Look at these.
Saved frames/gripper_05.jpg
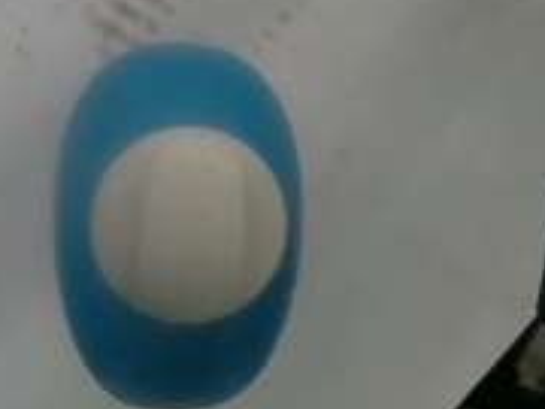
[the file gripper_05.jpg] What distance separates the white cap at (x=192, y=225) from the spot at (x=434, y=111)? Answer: Just about 23.3 centimetres.
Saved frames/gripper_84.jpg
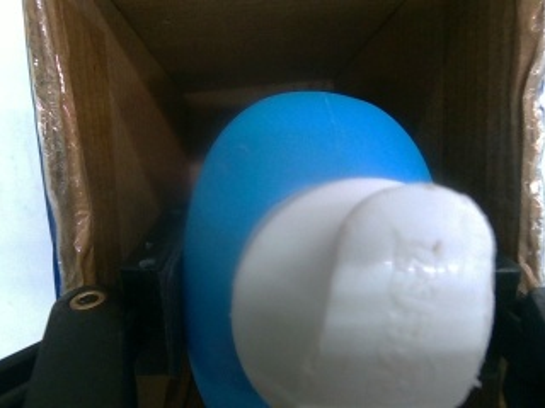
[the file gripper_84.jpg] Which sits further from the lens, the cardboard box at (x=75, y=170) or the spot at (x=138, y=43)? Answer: That would be the spot at (x=138, y=43).
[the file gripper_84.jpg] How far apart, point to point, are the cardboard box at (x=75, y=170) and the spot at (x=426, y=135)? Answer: Just about 9.3 centimetres.
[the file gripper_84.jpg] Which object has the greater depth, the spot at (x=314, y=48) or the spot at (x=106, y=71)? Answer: The spot at (x=314, y=48) is further away.
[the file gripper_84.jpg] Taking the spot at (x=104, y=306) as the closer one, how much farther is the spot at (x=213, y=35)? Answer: By about 7.2 centimetres.
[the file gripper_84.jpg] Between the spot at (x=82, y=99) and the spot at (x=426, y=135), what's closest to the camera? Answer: That's the spot at (x=82, y=99).
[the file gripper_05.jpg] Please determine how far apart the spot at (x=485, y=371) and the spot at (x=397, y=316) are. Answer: That's roughly 5.1 centimetres.
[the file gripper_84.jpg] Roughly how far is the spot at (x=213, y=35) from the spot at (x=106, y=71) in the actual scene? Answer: approx 5.7 centimetres
